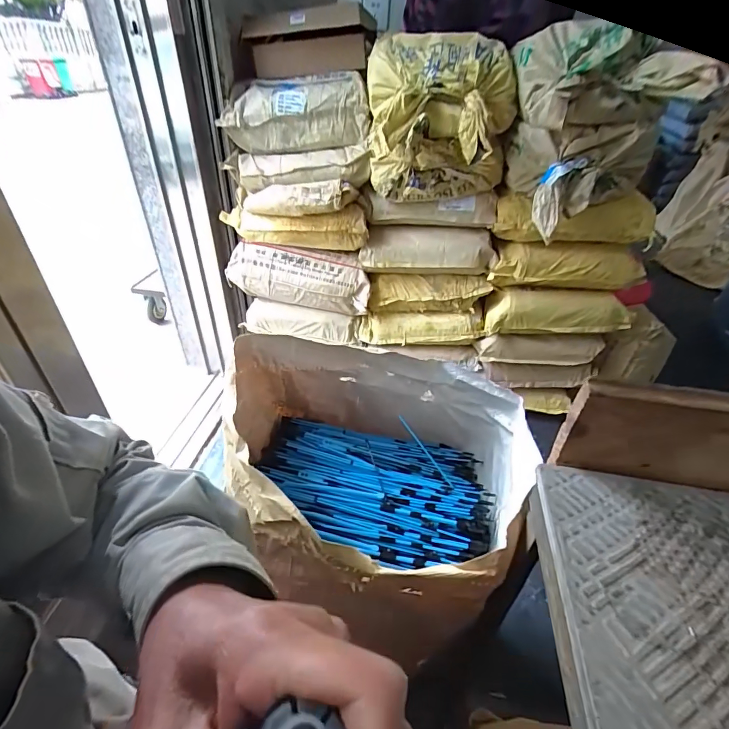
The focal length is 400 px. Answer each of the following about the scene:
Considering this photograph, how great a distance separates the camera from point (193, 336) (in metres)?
1.542

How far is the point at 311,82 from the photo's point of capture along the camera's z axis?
1.118m

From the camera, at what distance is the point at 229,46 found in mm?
1028

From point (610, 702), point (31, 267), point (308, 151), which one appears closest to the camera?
point (610, 702)

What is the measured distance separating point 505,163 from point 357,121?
41.5 centimetres

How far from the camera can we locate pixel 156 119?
112.3cm

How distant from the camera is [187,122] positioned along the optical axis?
3.583 ft

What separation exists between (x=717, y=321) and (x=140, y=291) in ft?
8.279

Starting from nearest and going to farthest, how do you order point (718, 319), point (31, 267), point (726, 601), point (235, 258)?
point (726, 601) < point (31, 267) < point (235, 258) < point (718, 319)

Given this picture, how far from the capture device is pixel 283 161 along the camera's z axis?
1154 mm

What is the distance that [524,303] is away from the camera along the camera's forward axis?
124.4 centimetres

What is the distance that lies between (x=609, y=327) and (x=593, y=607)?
1.176 meters

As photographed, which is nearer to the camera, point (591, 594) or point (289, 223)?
point (591, 594)

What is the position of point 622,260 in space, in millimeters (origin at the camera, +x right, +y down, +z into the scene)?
(711, -287, 1111)

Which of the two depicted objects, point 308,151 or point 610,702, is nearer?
point 610,702

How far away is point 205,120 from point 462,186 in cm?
72.4

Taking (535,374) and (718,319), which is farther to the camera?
(718,319)

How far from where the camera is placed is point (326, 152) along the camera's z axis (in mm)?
1111

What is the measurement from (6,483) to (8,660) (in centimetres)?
7.2

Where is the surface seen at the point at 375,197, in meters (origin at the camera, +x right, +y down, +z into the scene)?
(0.033, -0.492, 1.188)

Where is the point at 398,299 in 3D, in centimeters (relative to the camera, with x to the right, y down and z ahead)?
(10.9, -21.1, 130.9)

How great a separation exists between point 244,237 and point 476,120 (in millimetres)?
721

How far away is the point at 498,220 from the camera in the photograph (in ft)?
3.733
